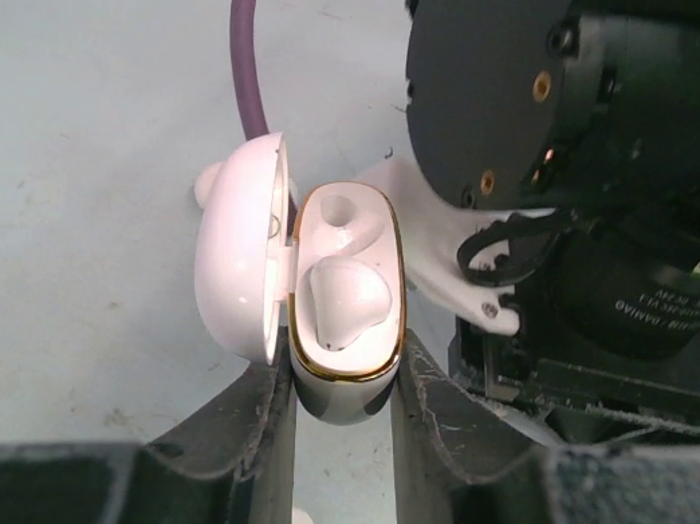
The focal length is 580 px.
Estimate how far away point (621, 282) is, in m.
0.170
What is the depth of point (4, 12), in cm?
52.1
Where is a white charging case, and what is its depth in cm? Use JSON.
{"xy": [330, 272], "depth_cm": 10.8}
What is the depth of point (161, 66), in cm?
46.8
